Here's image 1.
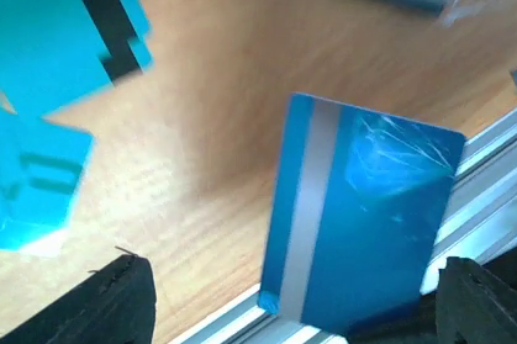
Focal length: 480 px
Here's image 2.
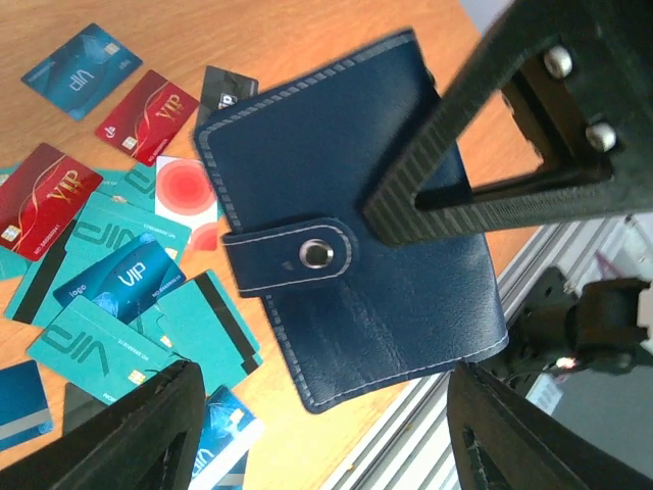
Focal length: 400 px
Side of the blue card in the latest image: left.
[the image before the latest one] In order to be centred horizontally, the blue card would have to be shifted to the left.
